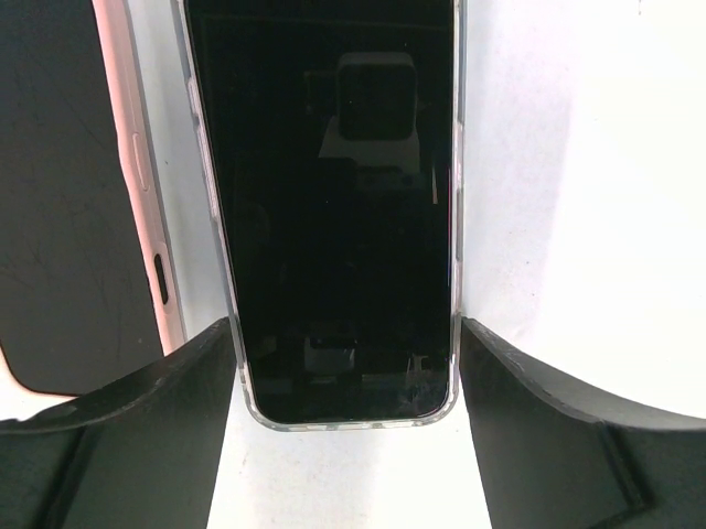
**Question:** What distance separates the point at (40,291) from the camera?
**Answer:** 15.1 cm

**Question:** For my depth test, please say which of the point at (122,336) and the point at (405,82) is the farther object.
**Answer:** the point at (122,336)

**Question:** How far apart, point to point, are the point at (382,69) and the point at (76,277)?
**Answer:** 12.2 cm

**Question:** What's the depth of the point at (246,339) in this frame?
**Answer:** 14.2 cm

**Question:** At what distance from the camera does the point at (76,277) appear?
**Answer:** 14.7 cm

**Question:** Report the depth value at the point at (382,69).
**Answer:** 11.5 cm

